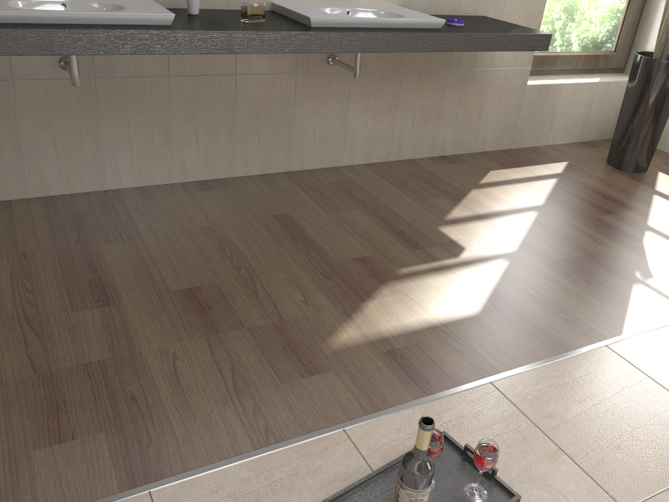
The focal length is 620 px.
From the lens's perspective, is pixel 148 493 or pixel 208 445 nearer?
pixel 148 493

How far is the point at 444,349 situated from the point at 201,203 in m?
1.33

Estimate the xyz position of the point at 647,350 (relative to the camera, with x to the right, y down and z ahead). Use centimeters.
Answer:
(104, 33, 207)

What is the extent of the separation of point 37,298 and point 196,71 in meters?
1.24

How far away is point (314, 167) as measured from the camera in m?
3.26

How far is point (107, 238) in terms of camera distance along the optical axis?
2.41 meters

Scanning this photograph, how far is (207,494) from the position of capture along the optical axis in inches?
55.7

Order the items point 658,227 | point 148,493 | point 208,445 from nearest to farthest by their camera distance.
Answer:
point 148,493 < point 208,445 < point 658,227

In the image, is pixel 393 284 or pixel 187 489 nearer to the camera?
pixel 187 489

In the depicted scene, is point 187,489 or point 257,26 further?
point 257,26

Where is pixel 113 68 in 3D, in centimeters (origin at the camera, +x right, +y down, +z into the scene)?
(-91, -75, 257)

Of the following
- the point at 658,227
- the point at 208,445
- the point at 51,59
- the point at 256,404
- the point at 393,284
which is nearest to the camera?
the point at 208,445

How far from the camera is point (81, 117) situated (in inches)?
102

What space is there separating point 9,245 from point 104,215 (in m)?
0.39

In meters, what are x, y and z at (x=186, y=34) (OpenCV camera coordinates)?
(-0.51, -0.75, 2.16)

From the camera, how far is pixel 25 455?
57.7 inches

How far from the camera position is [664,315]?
2.28 metres

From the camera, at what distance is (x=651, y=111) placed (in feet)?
11.5

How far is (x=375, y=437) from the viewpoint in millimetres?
1616

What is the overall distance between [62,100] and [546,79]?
9.17ft

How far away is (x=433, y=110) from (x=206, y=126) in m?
1.29

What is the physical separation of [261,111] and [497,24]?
4.04 feet

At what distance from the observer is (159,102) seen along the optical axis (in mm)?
2725
